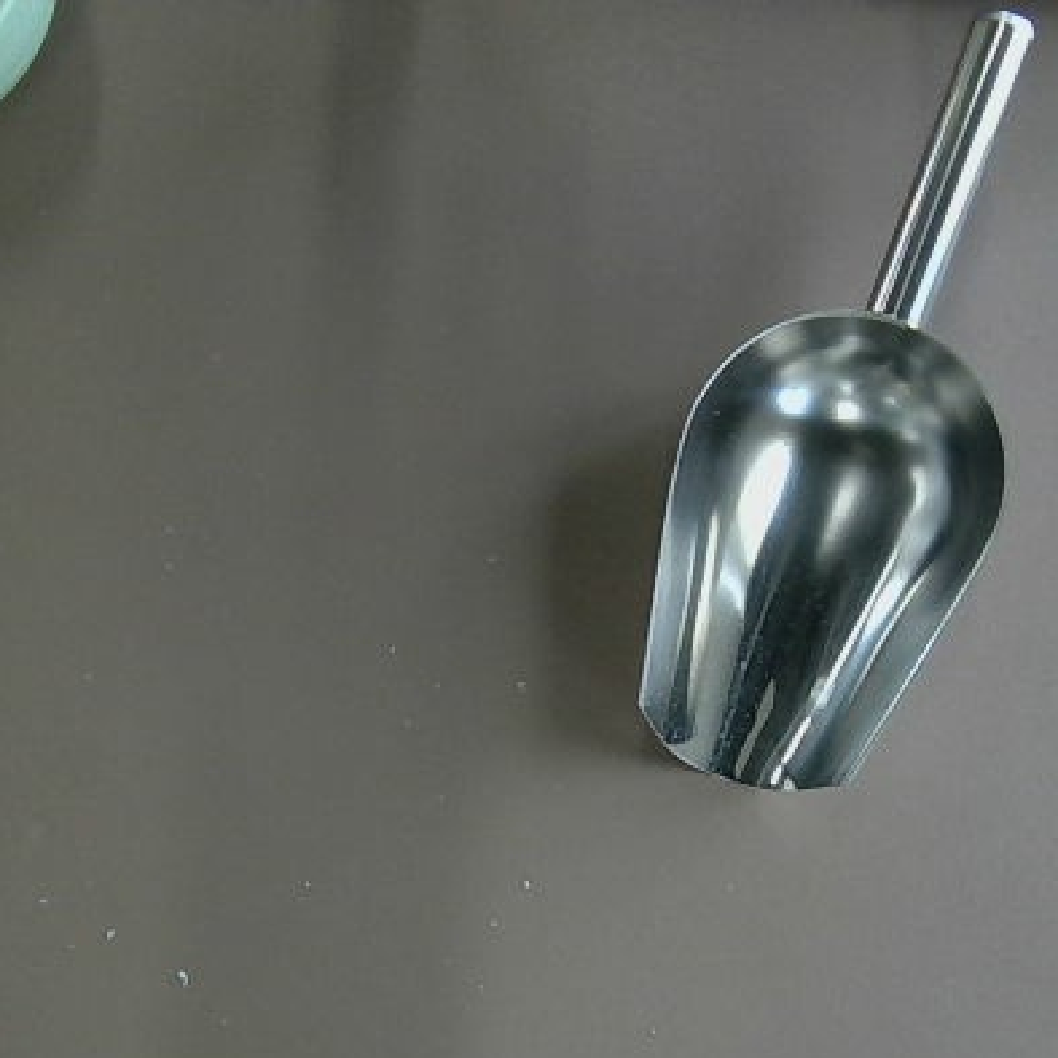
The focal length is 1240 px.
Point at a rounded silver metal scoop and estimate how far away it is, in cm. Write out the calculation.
Location: (823, 551)
Edges: (727, 360), (998, 428)
Size in the image = √((998 - 727)² + (428 - 360)²) = 279 px
True size ≈ 8.1 cm
Depth = focal length · true size / size in the image = 1240 · 8.1 / 279 = 36.0 cm
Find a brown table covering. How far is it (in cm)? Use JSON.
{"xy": [181, 675], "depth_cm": 40.0}
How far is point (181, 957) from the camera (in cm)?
39.4
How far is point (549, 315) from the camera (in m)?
0.407
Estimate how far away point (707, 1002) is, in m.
0.392
